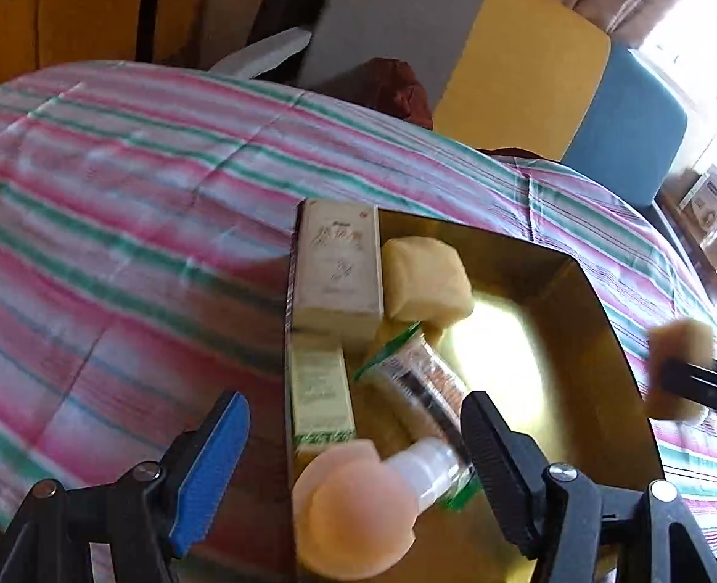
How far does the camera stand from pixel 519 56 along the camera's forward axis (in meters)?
0.78

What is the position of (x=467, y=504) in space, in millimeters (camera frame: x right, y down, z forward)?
(71, 138, 212)

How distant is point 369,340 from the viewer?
0.23 m

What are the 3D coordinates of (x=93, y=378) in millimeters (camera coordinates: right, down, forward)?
(-165, 54, 189)

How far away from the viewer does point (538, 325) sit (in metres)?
0.34

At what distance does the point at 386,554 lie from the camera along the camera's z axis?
0.525 ft

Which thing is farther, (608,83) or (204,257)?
(608,83)

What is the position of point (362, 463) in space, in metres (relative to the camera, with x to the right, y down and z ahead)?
(0.002, 0.086, 0.177)

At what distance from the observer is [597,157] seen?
0.89 meters

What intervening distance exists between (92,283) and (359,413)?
8.34 inches

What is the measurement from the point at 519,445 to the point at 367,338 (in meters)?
0.15

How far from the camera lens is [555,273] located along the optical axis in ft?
1.15

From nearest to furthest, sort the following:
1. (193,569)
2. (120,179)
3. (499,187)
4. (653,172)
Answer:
(193,569)
(120,179)
(499,187)
(653,172)

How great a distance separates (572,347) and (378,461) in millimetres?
247

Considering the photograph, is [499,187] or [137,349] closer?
[137,349]

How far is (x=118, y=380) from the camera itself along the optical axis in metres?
0.20

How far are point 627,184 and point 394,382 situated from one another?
44.11 inches

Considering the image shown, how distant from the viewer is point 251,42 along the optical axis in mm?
934

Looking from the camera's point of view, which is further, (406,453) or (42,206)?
(42,206)

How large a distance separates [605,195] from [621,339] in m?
0.31

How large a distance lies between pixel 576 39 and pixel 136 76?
1027 millimetres

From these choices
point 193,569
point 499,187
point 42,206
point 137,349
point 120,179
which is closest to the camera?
point 193,569

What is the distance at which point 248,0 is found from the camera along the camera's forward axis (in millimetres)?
984
